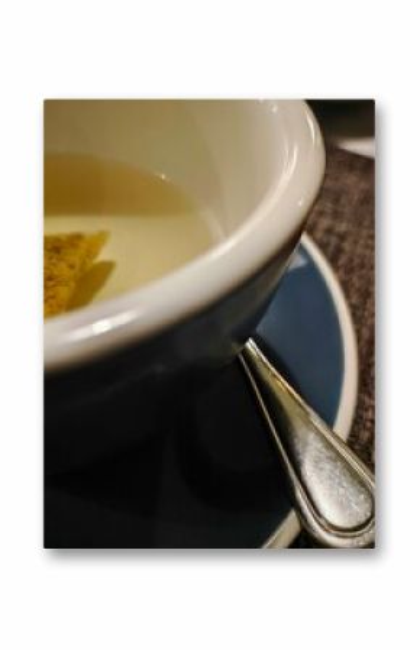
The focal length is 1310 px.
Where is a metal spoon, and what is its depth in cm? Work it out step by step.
Location: (315, 462)
Edge pixels: (246, 343), (362, 546)
Size in the image = sqrt((362 - 246)^2 + (546 - 343)^2) = 234 px
True size ≈ 5.6 cm
Distance from the camera = focal length * true size / size in the image = 1310 * 5.6 / 234 = 31.4 cm
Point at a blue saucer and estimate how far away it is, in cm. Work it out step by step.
Location: (219, 440)
Edge pixels: (86, 547), (349, 319)
Size in the image = sqrt((349 - 86)^2 + (547 - 319)^2) = 348 px
True size ≈ 8.3 cm
Distance from the camera = focal length * true size / size in the image = 1310 * 8.3 / 348 = 31.2 cm
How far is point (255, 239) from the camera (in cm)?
25.6
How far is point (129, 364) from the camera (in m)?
0.253
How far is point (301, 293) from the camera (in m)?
0.345
